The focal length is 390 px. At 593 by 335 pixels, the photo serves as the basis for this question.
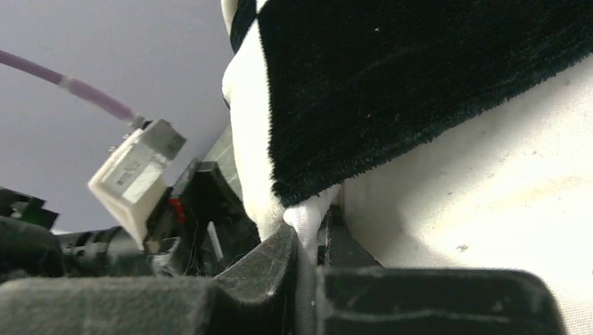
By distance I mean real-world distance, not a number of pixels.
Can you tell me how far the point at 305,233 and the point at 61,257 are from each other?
224 mm

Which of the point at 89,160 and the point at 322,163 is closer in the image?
the point at 322,163

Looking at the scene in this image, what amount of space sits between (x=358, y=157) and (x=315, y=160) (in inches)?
0.50

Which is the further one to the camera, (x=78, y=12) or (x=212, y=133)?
(x=212, y=133)

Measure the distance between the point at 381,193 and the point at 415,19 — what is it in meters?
0.062

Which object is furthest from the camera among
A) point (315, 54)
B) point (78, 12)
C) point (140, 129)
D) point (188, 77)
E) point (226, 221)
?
point (188, 77)

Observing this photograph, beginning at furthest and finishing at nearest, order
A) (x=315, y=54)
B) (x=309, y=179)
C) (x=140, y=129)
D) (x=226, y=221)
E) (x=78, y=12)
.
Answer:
(x=78, y=12), (x=226, y=221), (x=140, y=129), (x=315, y=54), (x=309, y=179)

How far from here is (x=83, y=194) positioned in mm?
727

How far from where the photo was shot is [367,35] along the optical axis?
131 mm

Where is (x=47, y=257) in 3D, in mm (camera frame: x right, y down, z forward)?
(-153, 56, 254)

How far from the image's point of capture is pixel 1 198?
0.317 meters

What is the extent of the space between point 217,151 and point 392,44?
632mm

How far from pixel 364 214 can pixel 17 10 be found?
0.627m

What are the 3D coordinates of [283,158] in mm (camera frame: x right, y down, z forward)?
(-4, -3, 122)

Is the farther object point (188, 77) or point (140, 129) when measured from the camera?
point (188, 77)

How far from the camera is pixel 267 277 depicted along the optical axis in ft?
0.263

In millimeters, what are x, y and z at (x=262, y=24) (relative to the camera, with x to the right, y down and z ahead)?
(-14, -61, 166)

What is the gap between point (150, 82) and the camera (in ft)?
2.187

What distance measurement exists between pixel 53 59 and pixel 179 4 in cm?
20.1

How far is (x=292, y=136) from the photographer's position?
0.408 ft

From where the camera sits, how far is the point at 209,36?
662 mm

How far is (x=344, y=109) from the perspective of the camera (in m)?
0.122

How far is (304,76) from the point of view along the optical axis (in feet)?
0.449
